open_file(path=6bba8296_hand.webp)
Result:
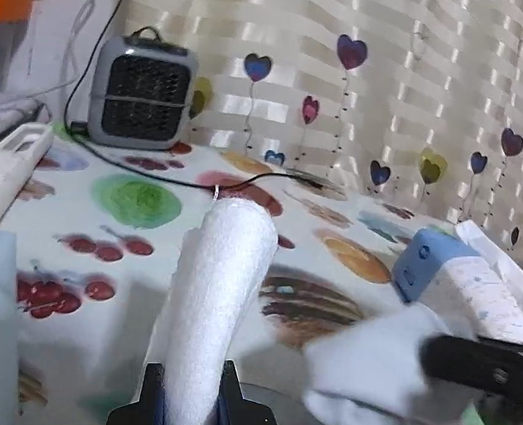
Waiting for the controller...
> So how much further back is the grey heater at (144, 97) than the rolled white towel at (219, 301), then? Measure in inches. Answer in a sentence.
It's 11.7 inches deeper.
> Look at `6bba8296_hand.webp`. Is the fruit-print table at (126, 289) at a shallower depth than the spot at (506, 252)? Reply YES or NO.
YES
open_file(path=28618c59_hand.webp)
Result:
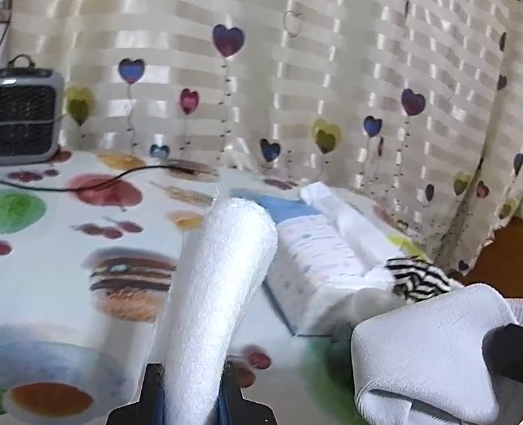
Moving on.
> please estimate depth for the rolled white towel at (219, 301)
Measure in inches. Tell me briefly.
About 4.3 inches from the camera.
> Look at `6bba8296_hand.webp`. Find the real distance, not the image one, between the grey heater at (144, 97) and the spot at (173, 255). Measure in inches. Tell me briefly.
8.7 inches or so.
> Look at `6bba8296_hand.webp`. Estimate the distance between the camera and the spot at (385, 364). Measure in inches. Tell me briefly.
Depth: 5.9 inches.
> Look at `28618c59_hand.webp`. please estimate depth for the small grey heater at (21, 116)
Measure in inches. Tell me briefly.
16.1 inches.
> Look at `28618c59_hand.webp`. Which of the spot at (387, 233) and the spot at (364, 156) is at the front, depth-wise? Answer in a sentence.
The spot at (387, 233) is nearer the lens.
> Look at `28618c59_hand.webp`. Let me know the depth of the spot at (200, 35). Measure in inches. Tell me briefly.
Roughly 25.2 inches from the viewpoint.
